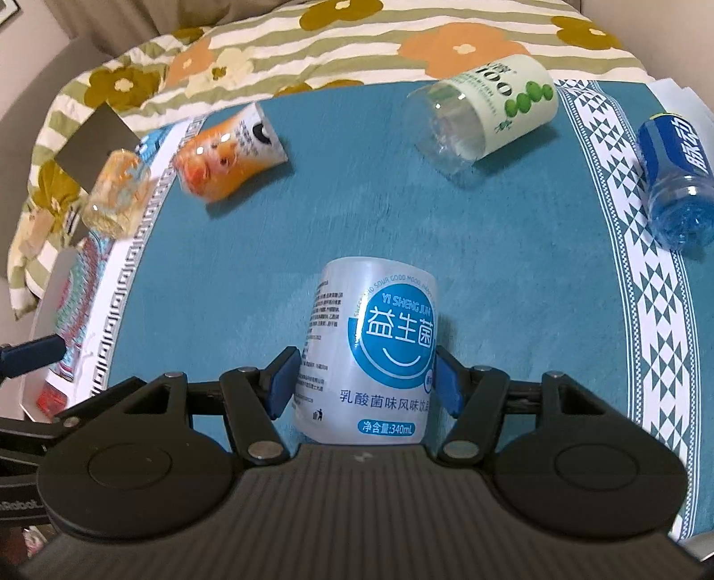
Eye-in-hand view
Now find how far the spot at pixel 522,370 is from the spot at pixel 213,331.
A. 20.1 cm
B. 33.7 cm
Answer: A. 20.1 cm
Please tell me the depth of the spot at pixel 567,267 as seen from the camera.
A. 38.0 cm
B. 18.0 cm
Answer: B. 18.0 cm
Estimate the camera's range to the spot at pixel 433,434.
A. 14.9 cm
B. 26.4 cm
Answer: A. 14.9 cm
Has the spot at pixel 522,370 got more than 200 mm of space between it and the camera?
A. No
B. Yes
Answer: A. No
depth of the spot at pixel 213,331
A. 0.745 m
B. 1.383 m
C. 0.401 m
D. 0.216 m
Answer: D. 0.216 m
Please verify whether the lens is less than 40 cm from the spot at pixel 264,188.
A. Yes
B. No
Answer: A. Yes
